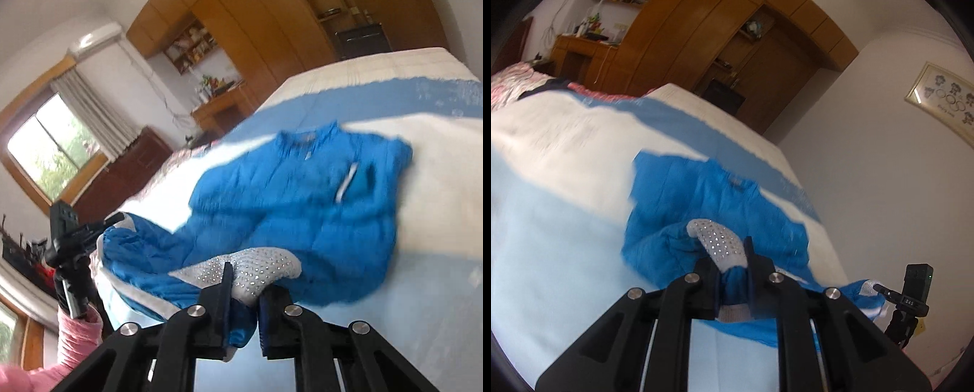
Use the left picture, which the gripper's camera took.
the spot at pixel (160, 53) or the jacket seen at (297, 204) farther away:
the spot at pixel (160, 53)
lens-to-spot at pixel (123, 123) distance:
2.31 metres
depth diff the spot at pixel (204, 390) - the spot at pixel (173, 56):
-2.59 metres
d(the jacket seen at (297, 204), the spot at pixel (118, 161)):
2.53 metres
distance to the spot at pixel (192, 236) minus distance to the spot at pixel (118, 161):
-1.85 metres
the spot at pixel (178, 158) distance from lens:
2.42 metres
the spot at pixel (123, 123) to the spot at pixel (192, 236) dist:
2.48 metres
